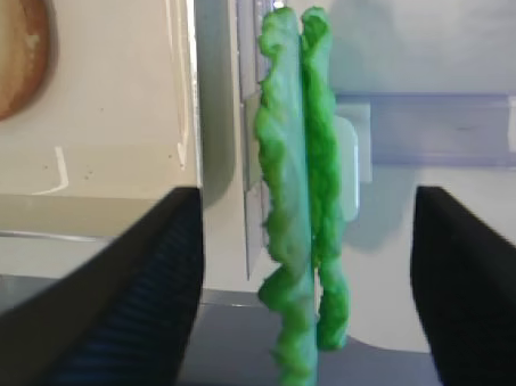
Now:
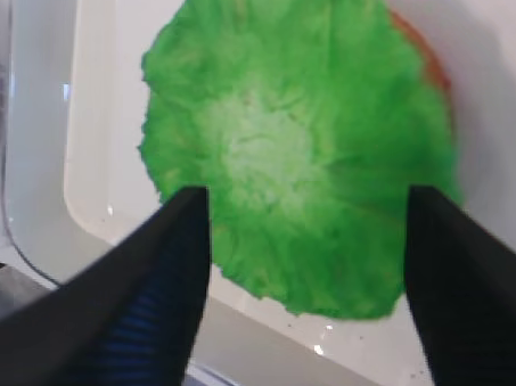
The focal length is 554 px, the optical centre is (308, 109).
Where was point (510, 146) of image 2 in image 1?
out of view
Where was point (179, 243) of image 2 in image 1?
on the gripper
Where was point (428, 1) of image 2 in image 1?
out of view
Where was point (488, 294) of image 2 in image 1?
on the gripper
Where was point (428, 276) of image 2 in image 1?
on the gripper
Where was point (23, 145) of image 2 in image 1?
out of view
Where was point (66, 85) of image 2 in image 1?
out of view
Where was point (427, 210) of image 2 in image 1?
on the gripper
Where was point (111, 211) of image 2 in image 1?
out of view
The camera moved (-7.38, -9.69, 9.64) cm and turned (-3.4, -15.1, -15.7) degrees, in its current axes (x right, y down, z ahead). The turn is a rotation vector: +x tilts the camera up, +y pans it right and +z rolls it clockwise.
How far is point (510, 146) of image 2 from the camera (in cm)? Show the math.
Match in image 1: out of view, so can't triangulate
Depth by eye ≈ 16.7 cm
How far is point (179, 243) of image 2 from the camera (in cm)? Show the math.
Match in image 1: it moves with the camera, so can't triangulate
Depth by eye ≈ 9.7 cm
